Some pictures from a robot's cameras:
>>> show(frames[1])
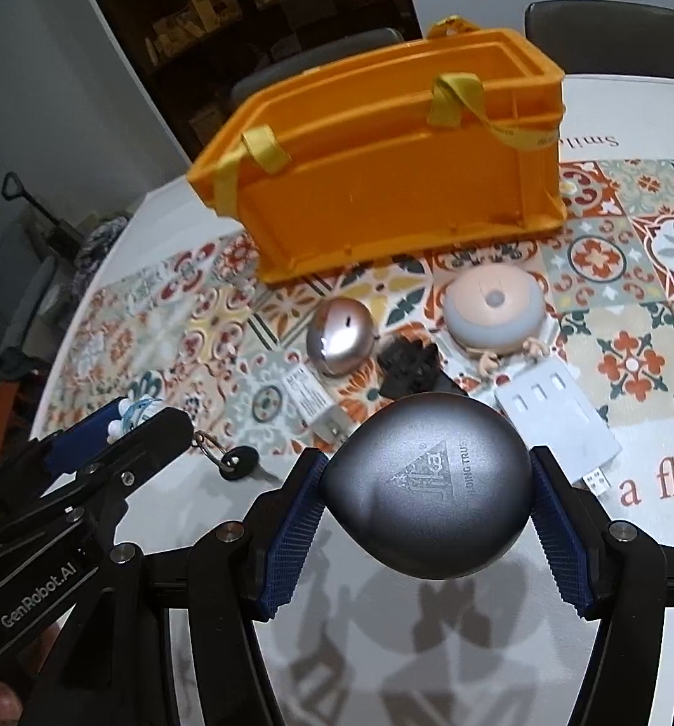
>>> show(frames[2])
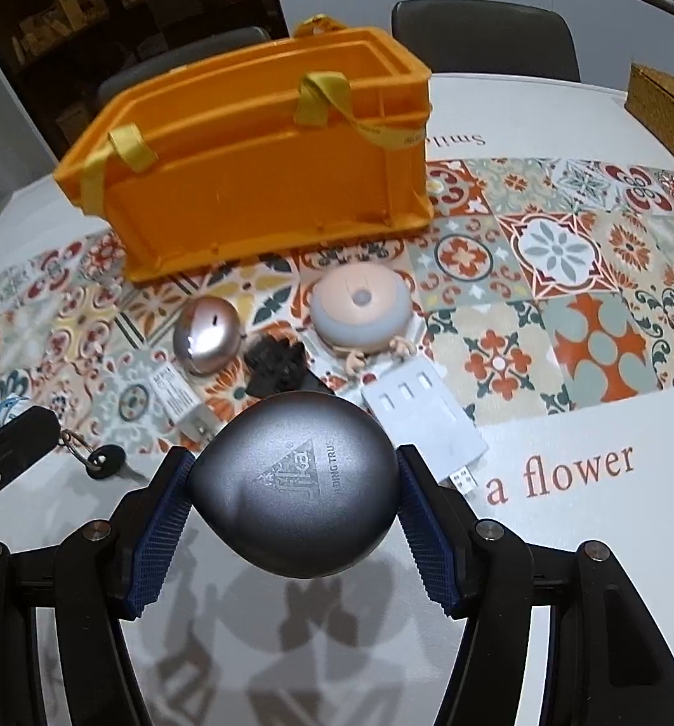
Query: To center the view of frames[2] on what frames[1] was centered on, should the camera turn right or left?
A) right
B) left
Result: B)
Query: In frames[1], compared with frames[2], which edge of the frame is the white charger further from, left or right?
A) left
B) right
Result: A)
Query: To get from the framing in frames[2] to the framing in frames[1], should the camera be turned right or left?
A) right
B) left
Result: B)
